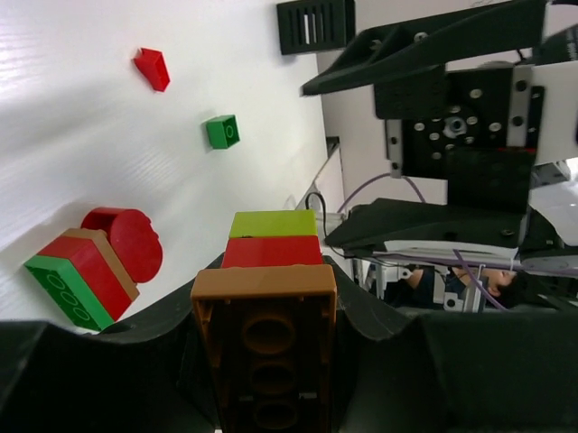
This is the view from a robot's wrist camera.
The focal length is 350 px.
Question: What distance is pixel (236, 347) from the camera at in cm? Round it.
Answer: About 9 centimeters

Question: is the camera less than 4 centimeters away from pixel (219, 278)
(Y/N)
Answer: N

Question: Work out how far pixel (442, 123) is from pixel (219, 278). Measure in cm. Round it.
Answer: About 21 centimeters

Question: What's nearer the camera in this picture, pixel (6, 196) or pixel (371, 142)?
Answer: Pixel (6, 196)

Question: Give me the range from the camera to pixel (17, 50). Measure in cm. Round it.
Answer: About 21 centimeters

Question: What's the straight distance from pixel (6, 196) over to pixel (17, 283) in cm? Round it.
Answer: About 5 centimeters

Question: 10 centimeters: is pixel (442, 123) farther than that from the camera? (Y/N)
Answer: Y

Question: Camera-to-pixel (17, 283) range in cm? Round it.
Answer: About 22 centimeters

